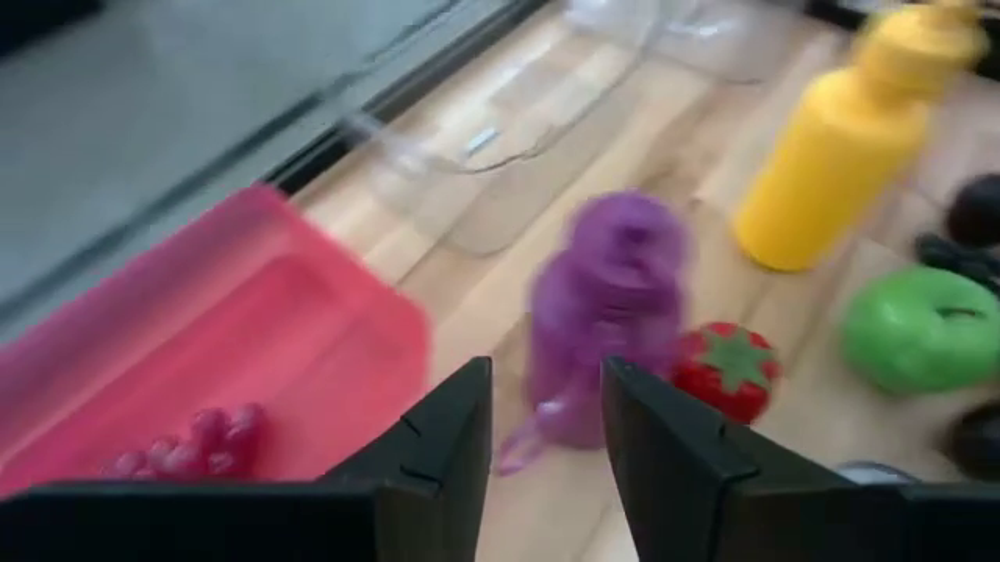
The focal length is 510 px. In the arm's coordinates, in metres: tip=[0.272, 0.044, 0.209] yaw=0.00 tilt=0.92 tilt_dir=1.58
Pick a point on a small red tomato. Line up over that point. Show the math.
Small red tomato: pixel (727, 369)
Going straight down, the gripper lands at: (526, 522)
Offset right in the image ≈ 0.113 m
Offset up in the image ≈ 0.072 m
Image right, in the arm's axes = (cos(yaw), sin(yaw)) = (cos(0.00), sin(0.00)) = (1.000, 0.000)
Image up, in the arm's axes = (-sin(yaw), cos(yaw)) = (0.000, 1.000)
Move = offset right × image right + offset up × image up = 0.113 × (1.000, 0.000) + 0.072 × (0.000, 1.000) = (0.113, 0.072) m
Target = tip + move = (0.272, 0.044) + (0.113, 0.072) = (0.385, 0.116) m
Distance to move = √(0.113² + 0.072²) = 0.134 m
Lined up before moving (within 0.02 m)? 0.134 ≥ 0.02, so no
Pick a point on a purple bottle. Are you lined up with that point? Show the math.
Purple bottle: pixel (605, 297)
Going straight down, the gripper lands at: (526, 522)
Offset right in the image ≈ 0.026 m
Offset up in the image ≈ 0.053 m
Image right, in the arm's axes = (cos(yaw), sin(yaw)) = (cos(0.00), sin(0.00)) = (1.000, 0.000)
Image up, in the arm's axes = (-sin(yaw), cos(yaw)) = (0.000, 1.000)
Move = offset right × image right + offset up × image up = 0.026 × (1.000, 0.000) + 0.053 × (0.000, 1.000) = (0.026, 0.053) m
Target = tip + move = (0.272, 0.044) + (0.026, 0.053) = (0.298, 0.097) m
Distance to move = √(0.026² + 0.053²) = 0.059 m
Lined up (within 0.02 m)? 0.059 ≥ 0.02, so no
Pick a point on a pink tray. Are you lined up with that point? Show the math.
Pink tray: pixel (244, 314)
Going straight down, the gripper lands at: (526, 522)
Offset right in the image ≈ -0.210 m
Offset up in the image ≈ 0.143 m
Image right, in the arm's axes = (cos(yaw), sin(yaw)) = (cos(0.00), sin(0.00)) = (1.000, 0.000)
Image up, in the arm's axes = (-sin(yaw), cos(yaw)) = (0.000, 1.000)
Move = offset right × image right + offset up × image up = -0.210 × (1.000, 0.000) + 0.143 × (0.000, 1.000) = (-0.210, 0.143) m
Target = tip + move = (0.272, 0.044) + (-0.210, 0.143) = (0.062, 0.187) m
Distance to move = √((-0.210)² + 0.143²) = 0.254 m
Lined up (within 0.02 m)? 0.254 ≥ 0.02, so no
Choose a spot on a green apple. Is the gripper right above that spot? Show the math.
Green apple: pixel (922, 320)
Going straight down, the gripper lands at: (526, 522)
Offset right in the image ≈ 0.232 m
Offset up in the image ≈ 0.099 m
Image right, in the arm's axes = (cos(yaw), sin(yaw)) = (cos(0.00), sin(0.00)) = (1.000, 0.000)
Image up, in the arm's axes = (-sin(yaw), cos(yaw)) = (0.000, 1.000)
Move = offset right × image right + offset up × image up = 0.232 × (1.000, 0.000) + 0.099 × (0.000, 1.000) = (0.232, 0.099) m
Target = tip + move = (0.272, 0.044) + (0.232, 0.099) = (0.504, 0.143) m
Distance to move = √(0.232² + 0.099²) = 0.252 m
Lined up (within 0.02 m)? 0.252 ≥ 0.02, so no
